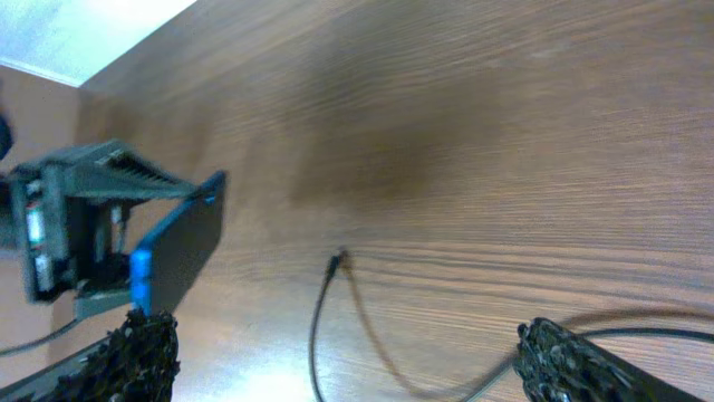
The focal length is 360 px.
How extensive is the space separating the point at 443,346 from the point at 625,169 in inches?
6.65

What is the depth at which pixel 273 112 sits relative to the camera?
1.377 feet

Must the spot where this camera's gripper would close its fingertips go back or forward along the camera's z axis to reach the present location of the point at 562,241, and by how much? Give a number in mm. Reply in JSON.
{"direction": "forward", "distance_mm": 137}

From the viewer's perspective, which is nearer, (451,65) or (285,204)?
(451,65)

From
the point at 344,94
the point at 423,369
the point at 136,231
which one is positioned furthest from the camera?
the point at 136,231

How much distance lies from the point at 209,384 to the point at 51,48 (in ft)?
2.422

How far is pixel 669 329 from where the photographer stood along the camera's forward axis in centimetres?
19.6

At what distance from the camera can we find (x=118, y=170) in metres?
0.243

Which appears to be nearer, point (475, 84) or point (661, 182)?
point (661, 182)

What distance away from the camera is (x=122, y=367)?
0.242 ft

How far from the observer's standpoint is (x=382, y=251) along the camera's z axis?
1.018 ft

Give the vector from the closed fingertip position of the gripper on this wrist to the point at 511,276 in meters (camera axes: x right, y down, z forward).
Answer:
(0.108, 0.018, 0.152)

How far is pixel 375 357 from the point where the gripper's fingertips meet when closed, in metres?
0.228

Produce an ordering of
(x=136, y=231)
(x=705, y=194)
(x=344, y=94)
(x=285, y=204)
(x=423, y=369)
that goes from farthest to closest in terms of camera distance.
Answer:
(x=136, y=231)
(x=285, y=204)
(x=344, y=94)
(x=423, y=369)
(x=705, y=194)

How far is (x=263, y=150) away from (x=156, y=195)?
0.600 ft

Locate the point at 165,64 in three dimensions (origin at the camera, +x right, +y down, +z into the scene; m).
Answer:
(-0.318, -0.229, 0.609)

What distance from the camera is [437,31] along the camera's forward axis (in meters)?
0.306

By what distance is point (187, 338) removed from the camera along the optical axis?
46.2 centimetres

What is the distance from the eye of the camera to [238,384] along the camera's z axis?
395 mm

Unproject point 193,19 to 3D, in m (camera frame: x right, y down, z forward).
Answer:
(-0.254, -0.286, 0.570)

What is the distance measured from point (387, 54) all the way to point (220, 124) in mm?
260

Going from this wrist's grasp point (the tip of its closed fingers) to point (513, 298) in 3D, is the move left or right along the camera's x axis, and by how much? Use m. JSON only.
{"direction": "right", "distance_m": 0.109}

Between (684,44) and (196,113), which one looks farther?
(196,113)

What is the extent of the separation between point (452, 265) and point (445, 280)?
13 mm

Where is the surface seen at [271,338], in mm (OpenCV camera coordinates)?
(-85, 144, 374)

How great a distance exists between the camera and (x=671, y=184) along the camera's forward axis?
8.03 inches
